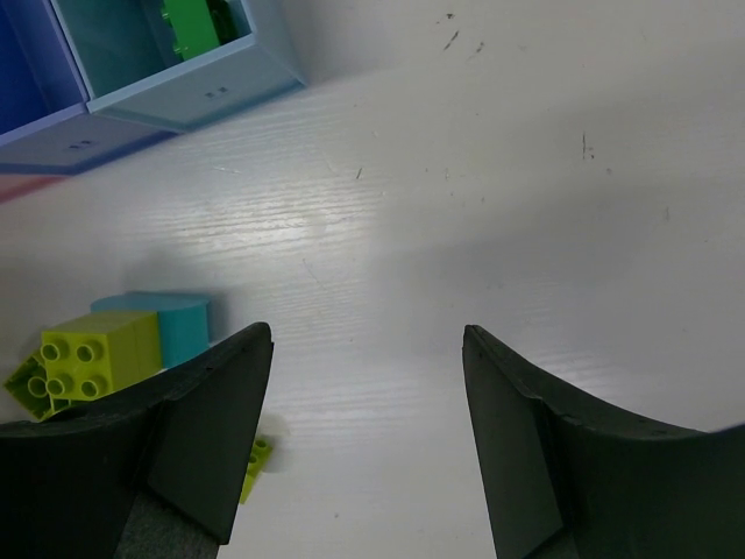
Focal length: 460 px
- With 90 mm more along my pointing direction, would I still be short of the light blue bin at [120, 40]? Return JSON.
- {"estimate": true}
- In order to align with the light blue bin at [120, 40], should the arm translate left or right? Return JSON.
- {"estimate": "left"}
